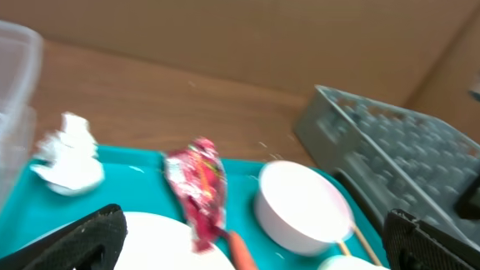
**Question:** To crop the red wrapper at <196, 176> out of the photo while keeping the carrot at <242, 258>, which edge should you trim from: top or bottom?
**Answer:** top

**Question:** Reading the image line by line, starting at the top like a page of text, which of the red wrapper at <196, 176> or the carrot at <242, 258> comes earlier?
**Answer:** the red wrapper

